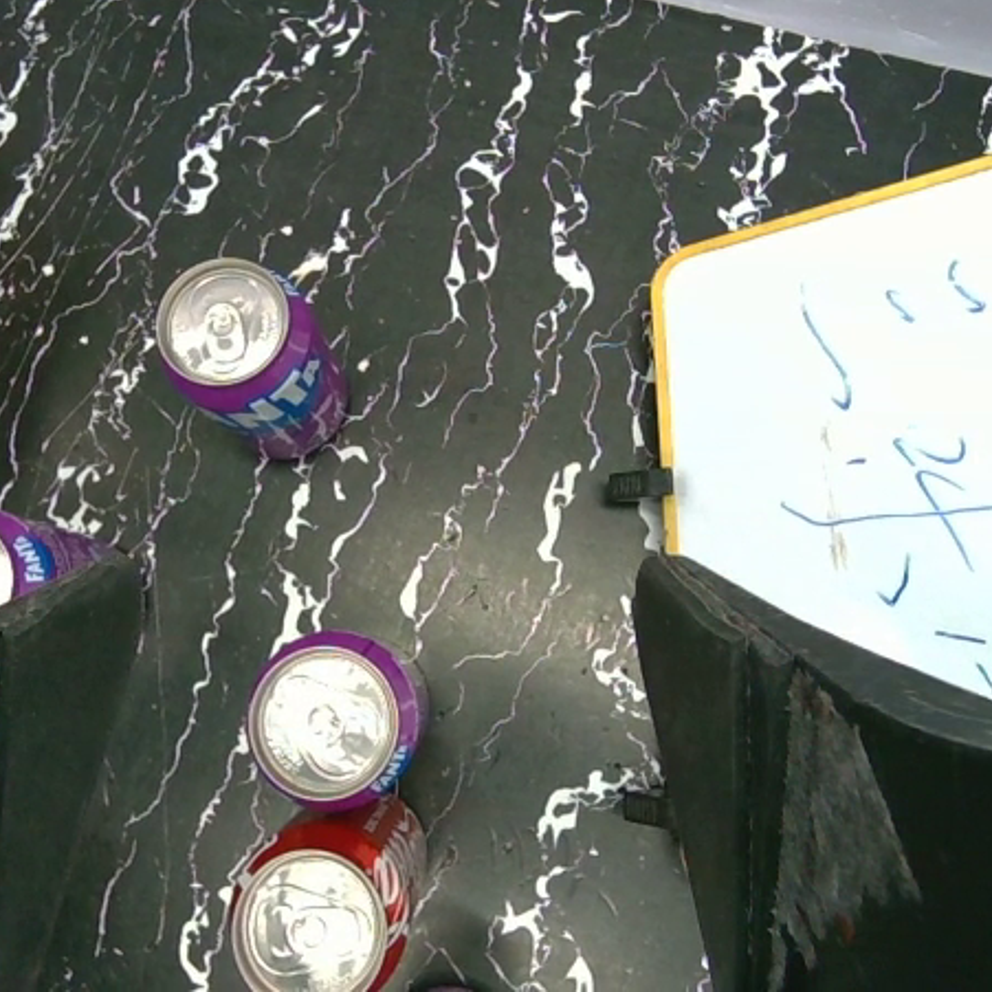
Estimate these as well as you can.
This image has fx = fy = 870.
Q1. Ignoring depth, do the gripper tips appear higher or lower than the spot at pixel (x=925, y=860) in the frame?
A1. Higher

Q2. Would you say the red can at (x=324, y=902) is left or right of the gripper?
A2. Left

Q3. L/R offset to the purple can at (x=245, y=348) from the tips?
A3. Left: 0.06 m

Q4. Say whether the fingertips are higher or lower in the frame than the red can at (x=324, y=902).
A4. Higher

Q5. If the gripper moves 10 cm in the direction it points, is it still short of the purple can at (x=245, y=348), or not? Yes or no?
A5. Yes

